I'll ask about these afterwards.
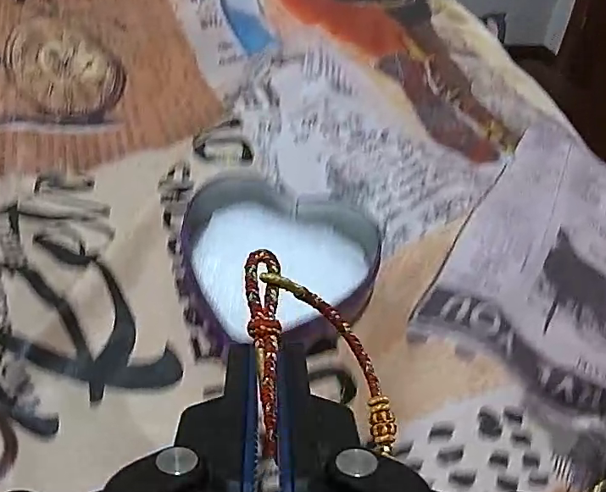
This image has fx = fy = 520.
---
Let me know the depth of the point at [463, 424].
0.194 m
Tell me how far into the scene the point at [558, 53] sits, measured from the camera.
1.972 m
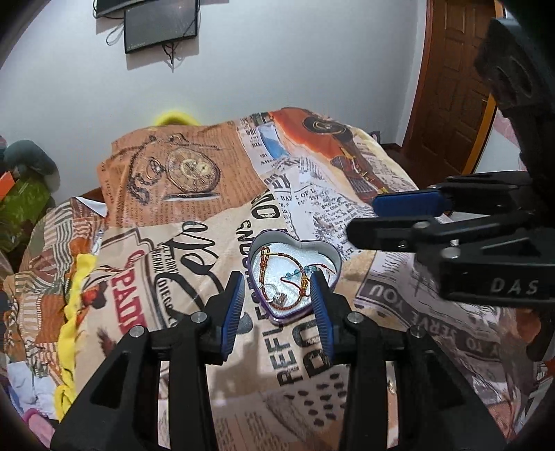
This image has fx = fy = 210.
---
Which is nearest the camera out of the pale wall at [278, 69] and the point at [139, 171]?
the point at [139, 171]
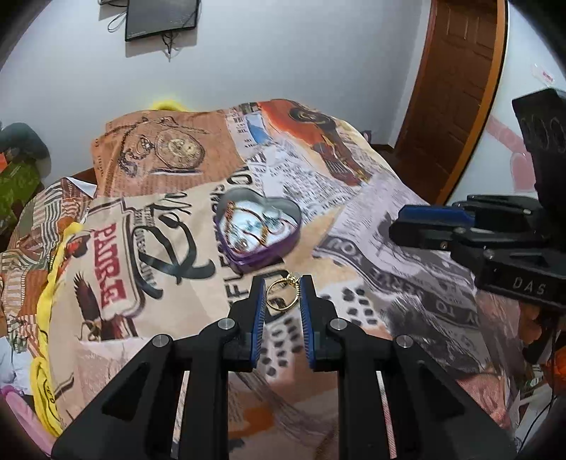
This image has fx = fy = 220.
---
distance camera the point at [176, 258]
0.224 m
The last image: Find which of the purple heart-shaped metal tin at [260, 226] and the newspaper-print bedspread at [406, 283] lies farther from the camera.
the purple heart-shaped metal tin
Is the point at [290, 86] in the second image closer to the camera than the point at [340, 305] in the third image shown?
nope
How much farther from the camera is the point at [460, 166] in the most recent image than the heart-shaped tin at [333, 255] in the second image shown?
0.654 m
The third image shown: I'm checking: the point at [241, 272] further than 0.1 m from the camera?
yep
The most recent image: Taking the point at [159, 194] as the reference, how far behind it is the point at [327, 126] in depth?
0.233 m
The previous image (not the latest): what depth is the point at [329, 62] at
1.127 m
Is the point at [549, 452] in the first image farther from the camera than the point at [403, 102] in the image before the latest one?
nope
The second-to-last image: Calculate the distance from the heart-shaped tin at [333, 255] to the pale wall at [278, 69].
1.297 m
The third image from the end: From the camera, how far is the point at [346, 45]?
0.587 m
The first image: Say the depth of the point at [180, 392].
0.229 m
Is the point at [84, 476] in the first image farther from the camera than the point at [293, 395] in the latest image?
yep
